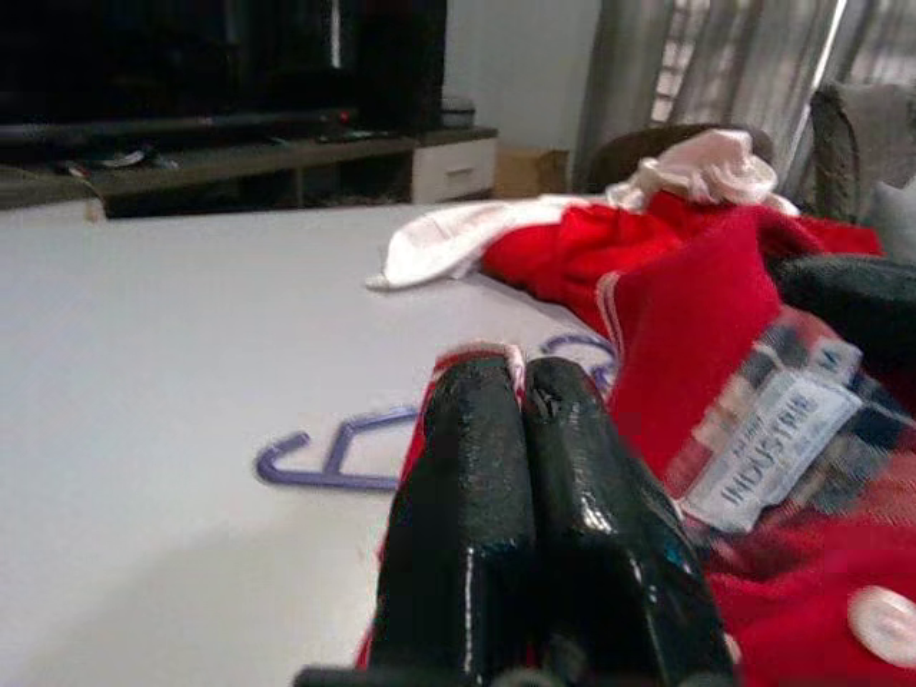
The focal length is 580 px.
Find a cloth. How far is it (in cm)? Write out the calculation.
Location: (713, 168)
Opposite edges: (702, 202), (703, 132)
Size in the image = √((703 − 702)² + (202 − 132)²) = 70 px
Real size ≈ 6.1 cm
Distance from the camera = focal length × real size / size in the image = 580 × 6.1 / 70 = 50.5 cm
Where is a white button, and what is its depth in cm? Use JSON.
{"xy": [882, 616], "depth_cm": 10.2}
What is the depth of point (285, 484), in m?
0.27
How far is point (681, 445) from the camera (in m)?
0.16
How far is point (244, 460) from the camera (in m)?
0.28
